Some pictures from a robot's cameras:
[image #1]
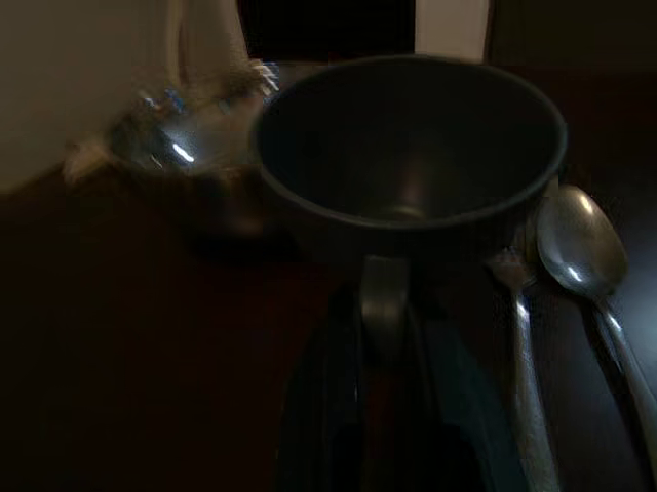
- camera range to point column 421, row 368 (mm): 82
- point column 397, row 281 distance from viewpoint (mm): 94
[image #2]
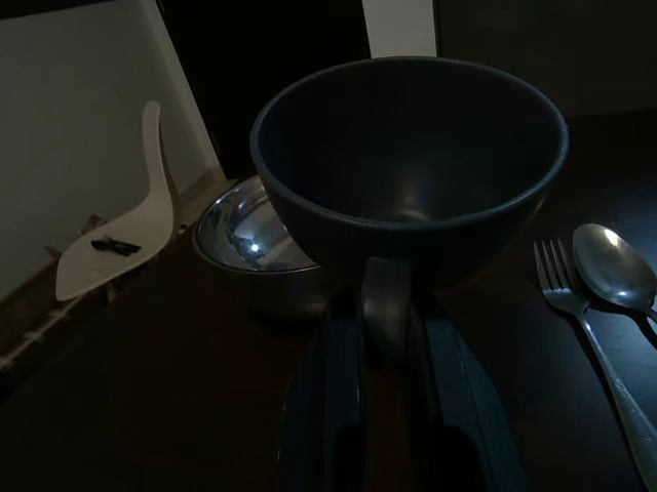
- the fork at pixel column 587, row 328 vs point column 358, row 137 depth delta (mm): 67
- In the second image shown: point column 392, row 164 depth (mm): 178
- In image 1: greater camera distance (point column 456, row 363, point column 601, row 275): point column 601, row 275
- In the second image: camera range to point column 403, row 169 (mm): 178
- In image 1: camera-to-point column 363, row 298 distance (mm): 90
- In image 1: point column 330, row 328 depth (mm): 92
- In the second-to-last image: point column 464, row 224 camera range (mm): 116
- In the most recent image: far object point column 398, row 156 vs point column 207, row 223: point column 207, row 223
